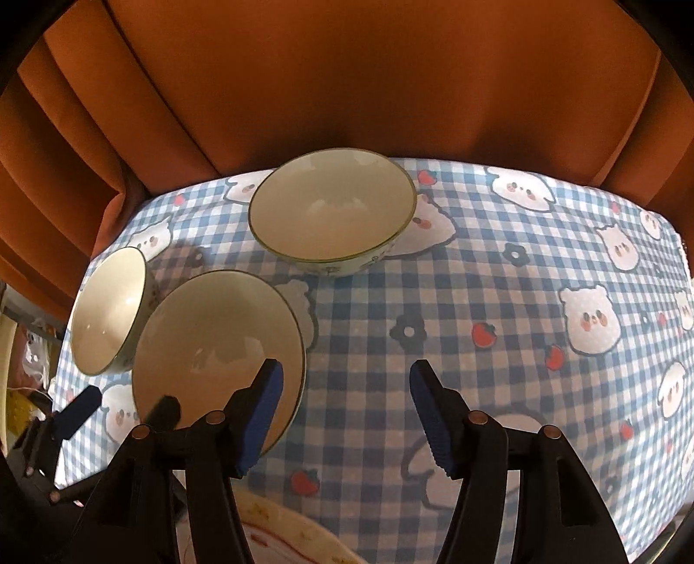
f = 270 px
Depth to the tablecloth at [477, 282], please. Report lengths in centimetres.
Maybe 21.6 cm.

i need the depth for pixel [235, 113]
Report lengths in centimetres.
23.0 cm or so.

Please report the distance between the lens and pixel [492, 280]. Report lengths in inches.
It's about 8.5 in away.

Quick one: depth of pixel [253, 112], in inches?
The camera is 9.2 in from pixel [253, 112].

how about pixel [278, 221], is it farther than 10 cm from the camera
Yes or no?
Yes

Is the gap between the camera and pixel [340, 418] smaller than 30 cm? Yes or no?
Yes

